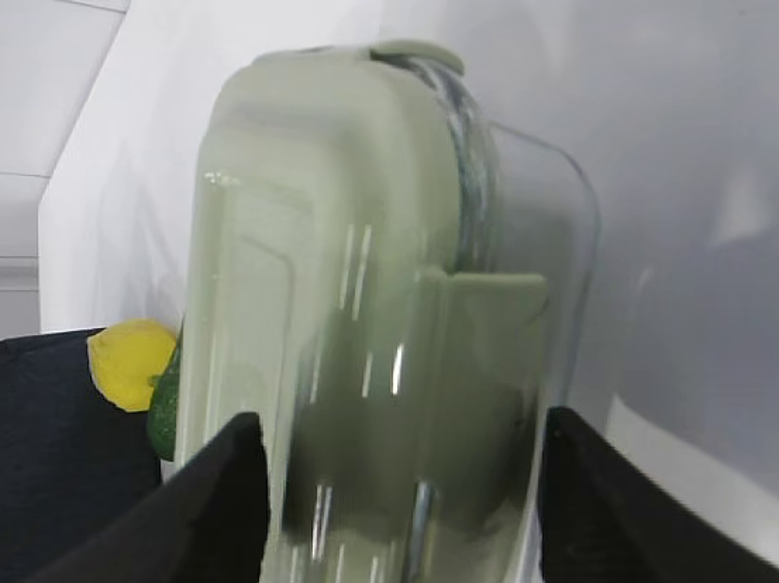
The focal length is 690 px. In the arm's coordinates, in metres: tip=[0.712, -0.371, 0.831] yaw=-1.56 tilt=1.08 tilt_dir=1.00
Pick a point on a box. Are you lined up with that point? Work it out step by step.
Box: pixel (359, 255)
Going straight down, the gripper lands at: (397, 457)
Offset right in the image: about 0.014 m (measured in the arm's xy plane; from this camera angle, the point appears left of the landing spot)
Offset up in the image: about 0.032 m
Image right, in the arm's axes = (cos(yaw), sin(yaw)) = (cos(-1.56), sin(-1.56)) = (0.011, -1.000)
Image up, in the arm's axes = (-sin(yaw), cos(yaw)) = (1.000, 0.011)
Move = offset right * image right + offset up * image up = 0.014 * (0.011, -1.000) + 0.032 * (1.000, 0.011) = (0.032, -0.014) m
Target = tip + move = (0.712, -0.371) + (0.032, -0.014) = (0.744, -0.385) m
Distance to move = sqrt(0.032^2 + (-0.014)^2) = 0.035 m
Lined up (within 0.02 m)? 0.035 >= 0.02, so no
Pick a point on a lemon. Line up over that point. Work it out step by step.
Lemon: pixel (131, 364)
Going straight down, the gripper lands at: (397, 457)
Offset right in the image: about -0.290 m
Offset up in the image: about 0.019 m
Image right, in the arm's axes = (cos(yaw), sin(yaw)) = (cos(-1.56), sin(-1.56)) = (0.011, -1.000)
Image up, in the arm's axes = (-sin(yaw), cos(yaw)) = (1.000, 0.011)
Move = offset right * image right + offset up * image up = -0.290 * (0.011, -1.000) + 0.019 * (1.000, 0.011) = (0.016, 0.290) m
Target = tip + move = (0.712, -0.371) + (0.016, 0.290) = (0.728, -0.081) m
Distance to move = sqrt(0.016^2 + 0.290^2) = 0.290 m
Already lined up (within 0.02 m)? 0.290 >= 0.02, so no
